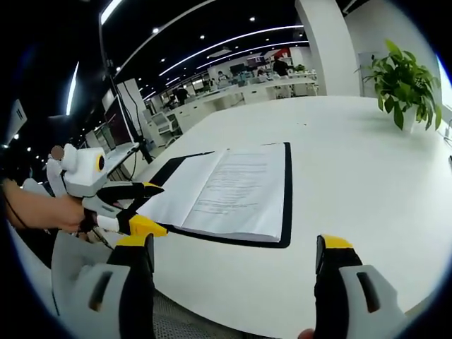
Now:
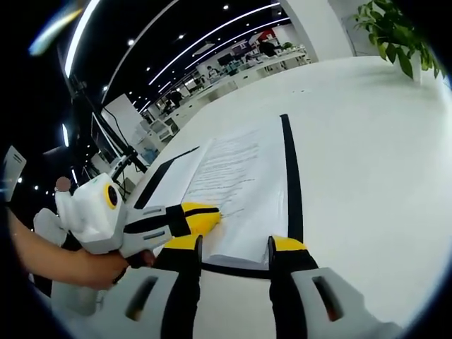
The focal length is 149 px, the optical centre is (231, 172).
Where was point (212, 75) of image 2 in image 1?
[221, 80]
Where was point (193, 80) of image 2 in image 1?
[202, 81]
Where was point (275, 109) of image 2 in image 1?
[280, 135]
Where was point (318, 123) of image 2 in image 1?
[311, 156]
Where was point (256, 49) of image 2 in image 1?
[269, 64]
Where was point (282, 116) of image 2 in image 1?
[285, 144]
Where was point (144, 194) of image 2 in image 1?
[154, 181]
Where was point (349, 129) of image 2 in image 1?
[332, 164]
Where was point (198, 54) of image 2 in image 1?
[213, 57]
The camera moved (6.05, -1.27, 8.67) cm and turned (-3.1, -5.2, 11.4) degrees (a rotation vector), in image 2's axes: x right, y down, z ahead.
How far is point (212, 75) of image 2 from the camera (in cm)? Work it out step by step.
In image 1: (221, 80)
Lens distortion: too large to triangulate
Depth by eye ≈ 506.3 cm
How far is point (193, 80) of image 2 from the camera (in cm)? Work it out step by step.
In image 1: (202, 81)
Lens distortion: too large to triangulate
Depth by eye ≈ 512.9 cm
